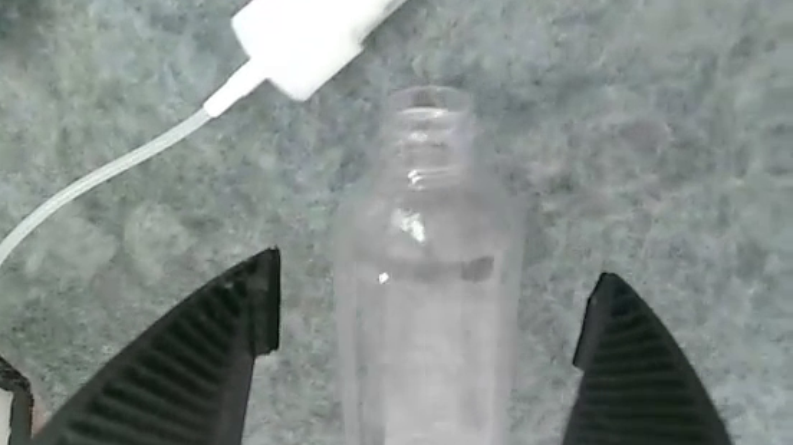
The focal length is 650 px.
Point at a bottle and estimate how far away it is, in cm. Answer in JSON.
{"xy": [427, 269], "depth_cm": 16.5}
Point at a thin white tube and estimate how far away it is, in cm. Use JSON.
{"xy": [194, 122], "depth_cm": 15.7}
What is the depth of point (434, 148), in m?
0.16
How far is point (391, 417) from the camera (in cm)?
18.6
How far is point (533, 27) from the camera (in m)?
0.15
